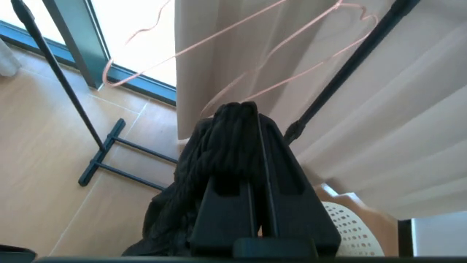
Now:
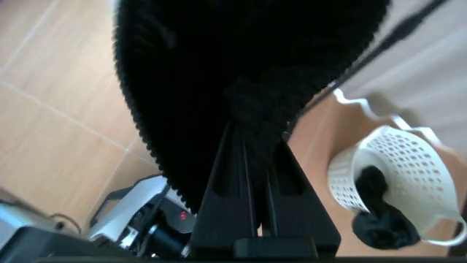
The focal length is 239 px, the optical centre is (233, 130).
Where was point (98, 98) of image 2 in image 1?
[12, 200]
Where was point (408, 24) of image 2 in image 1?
[295, 128]
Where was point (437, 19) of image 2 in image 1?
[327, 112]
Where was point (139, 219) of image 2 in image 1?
out of view
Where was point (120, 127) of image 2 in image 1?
[37, 232]
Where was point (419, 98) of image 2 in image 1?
[337, 169]
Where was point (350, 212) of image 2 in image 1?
out of view
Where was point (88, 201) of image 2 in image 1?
out of view
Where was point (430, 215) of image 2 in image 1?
out of view
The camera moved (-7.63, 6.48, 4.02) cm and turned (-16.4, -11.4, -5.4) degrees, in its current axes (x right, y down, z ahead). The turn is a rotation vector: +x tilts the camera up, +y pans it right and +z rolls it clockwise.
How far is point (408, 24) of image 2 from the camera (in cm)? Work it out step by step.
Same point in image 1: (295, 128)
Lens distortion: small
Corrected for the turn = (295, 128) rotated by (16.4, 11.4, 5.4) degrees = (357, 64)
Parallax in x = 357 - 408 = -51 px
Pixels from centre = 357 - 233 = 124 px
Depth = (focal length × move right - pixels from centre × move ahead) / parallax = (239 × (-7.63) - 124 × 4.02) / (-51) = (-1823.57 - 498.48) / (-51) = -2322.05 / (-51) = 45.5 cm
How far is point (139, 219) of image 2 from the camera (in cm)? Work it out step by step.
Same point in image 1: out of view, so can't triangulate
Depth ≈ 93.1 cm
